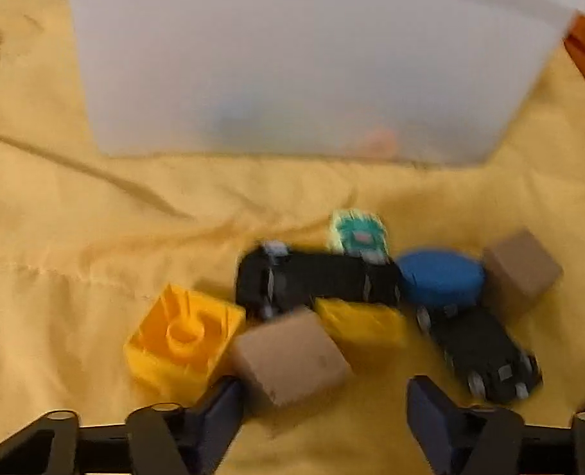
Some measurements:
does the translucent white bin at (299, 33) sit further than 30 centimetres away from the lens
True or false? false
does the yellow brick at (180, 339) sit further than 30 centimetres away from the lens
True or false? false
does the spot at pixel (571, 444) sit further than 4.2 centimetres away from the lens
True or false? true
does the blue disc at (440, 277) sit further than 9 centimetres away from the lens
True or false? true
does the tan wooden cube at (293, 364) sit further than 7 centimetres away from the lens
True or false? true
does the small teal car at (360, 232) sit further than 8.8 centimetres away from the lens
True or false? true
